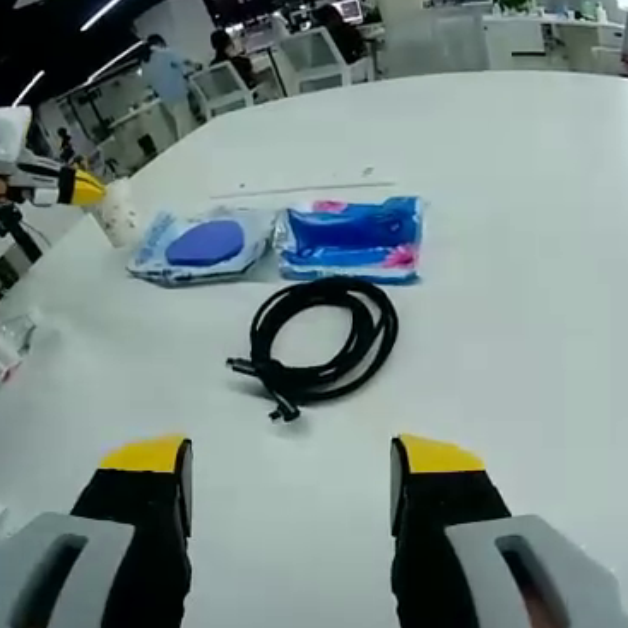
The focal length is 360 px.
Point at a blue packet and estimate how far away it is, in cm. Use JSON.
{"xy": [370, 242], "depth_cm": 31.1}
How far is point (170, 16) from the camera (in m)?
4.439
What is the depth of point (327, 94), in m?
0.863
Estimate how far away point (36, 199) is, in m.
0.334
